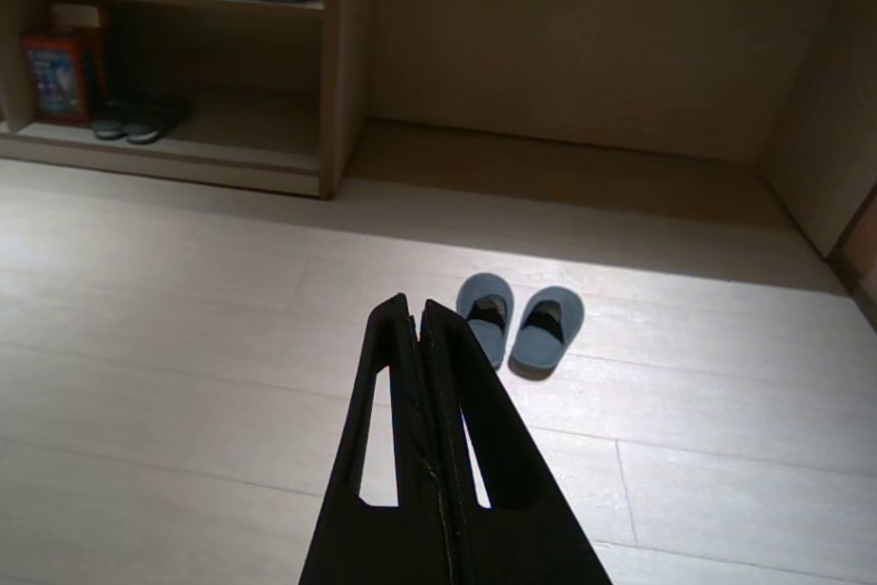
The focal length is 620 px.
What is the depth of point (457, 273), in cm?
131.6
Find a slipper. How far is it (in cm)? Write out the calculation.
Position in the image: (553, 315)
Endpoints: (522, 320), (569, 343)
Apparent span = √((569 - 522)² + (343 - 320)²) = 52 px
True span ≈ 9.6 cm
Distance = focal length × true span / apparent span = 620 × 9.6 / 52 = 114.5 cm
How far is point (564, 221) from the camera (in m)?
1.496
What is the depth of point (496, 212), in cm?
151.7
